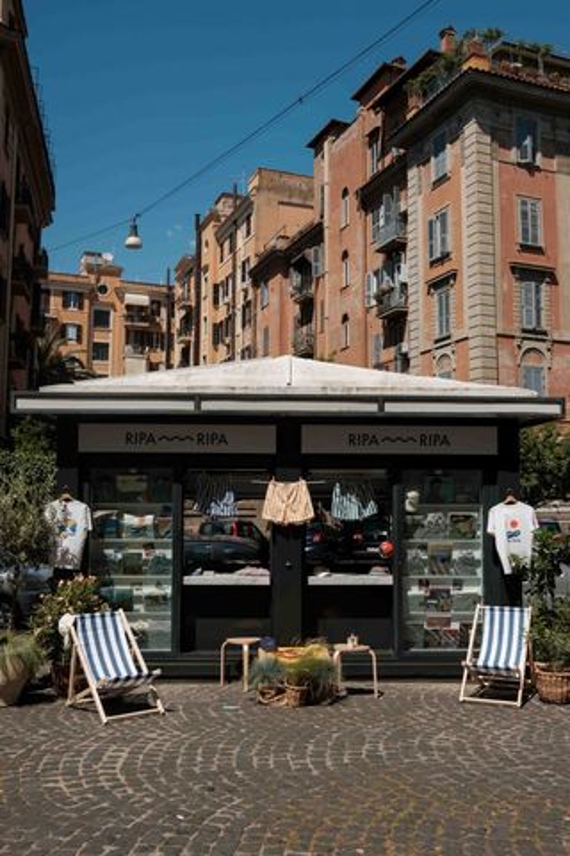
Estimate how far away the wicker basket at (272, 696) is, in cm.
891.4
